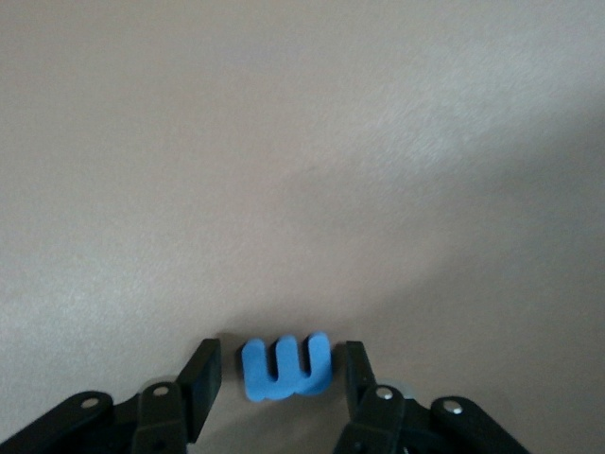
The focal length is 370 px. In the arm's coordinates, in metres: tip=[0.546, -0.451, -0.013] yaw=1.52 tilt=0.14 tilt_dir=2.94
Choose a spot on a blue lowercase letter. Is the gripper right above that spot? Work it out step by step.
Blue lowercase letter: at (285, 368)
Spot straight below the gripper: (282, 369)
Offset right in the picture: about 0.001 m
Offset up in the picture: about 0.005 m
Picture right, in the arm's axes = (cos(yaw), sin(yaw)) = (cos(1.52), sin(1.52)) = (0.051, 0.999)
Picture up, in the arm's axes = (-sin(yaw), cos(yaw)) = (-0.999, 0.051)
Move = offset right * picture right + offset up * picture up = 0.001 * (0.051, 0.999) + 0.005 * (-0.999, 0.051) = (-0.005, 0.001) m
New position = tip + move = (0.546, -0.451) + (-0.005, 0.001) = (0.541, -0.450) m
Distance to move = sqrt((-0.005)^2 + 0.001^2) = 0.005 m
Lined up (within 0.02 m)? 0.005 < 0.02, so yes
